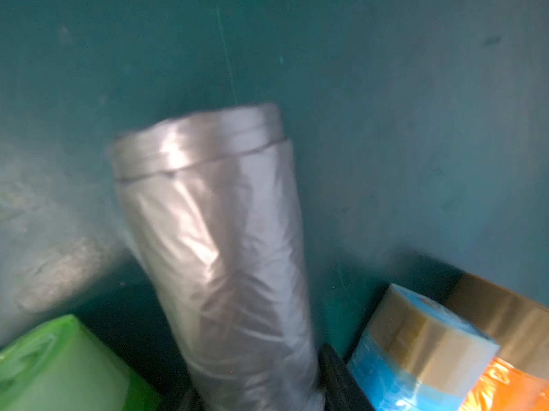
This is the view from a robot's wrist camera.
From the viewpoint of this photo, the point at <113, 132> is 6.8 centimeters away.
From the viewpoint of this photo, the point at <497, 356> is 10.6 centimeters away.
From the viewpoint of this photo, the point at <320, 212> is 9.9 centimeters away.
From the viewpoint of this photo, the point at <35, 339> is 6.6 centimeters away.
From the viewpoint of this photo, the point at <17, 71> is 5.8 centimeters away.
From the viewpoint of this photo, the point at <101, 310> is 7.8 centimeters away.
